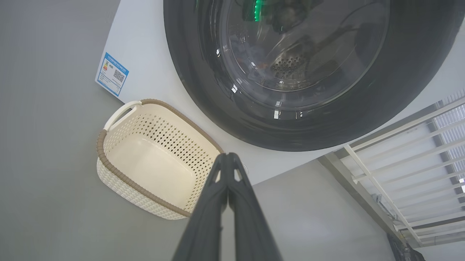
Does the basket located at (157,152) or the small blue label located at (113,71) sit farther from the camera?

The basket

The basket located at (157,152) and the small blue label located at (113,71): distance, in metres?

Roughly 0.236 m

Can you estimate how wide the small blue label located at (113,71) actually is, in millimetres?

Roughly 70 mm

